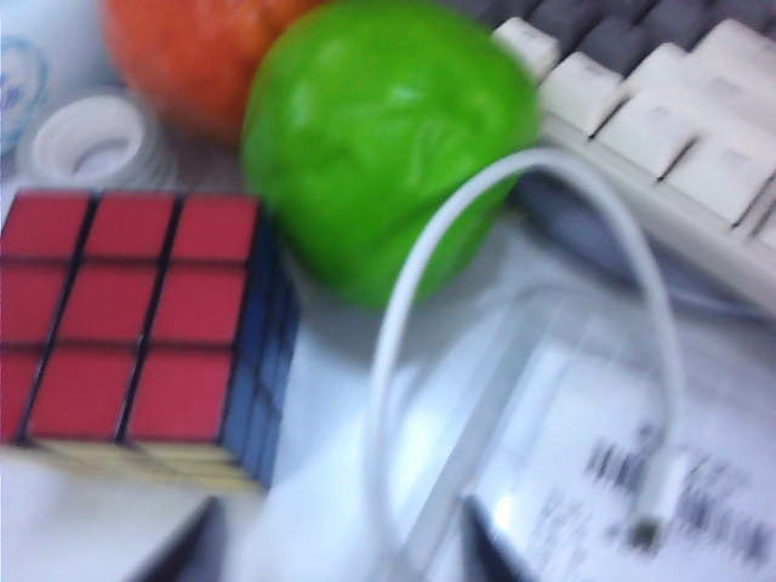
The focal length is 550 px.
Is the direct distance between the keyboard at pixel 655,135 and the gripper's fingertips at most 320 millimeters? yes
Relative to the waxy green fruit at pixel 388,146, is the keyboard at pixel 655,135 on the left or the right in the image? right
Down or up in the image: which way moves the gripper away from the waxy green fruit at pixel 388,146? down
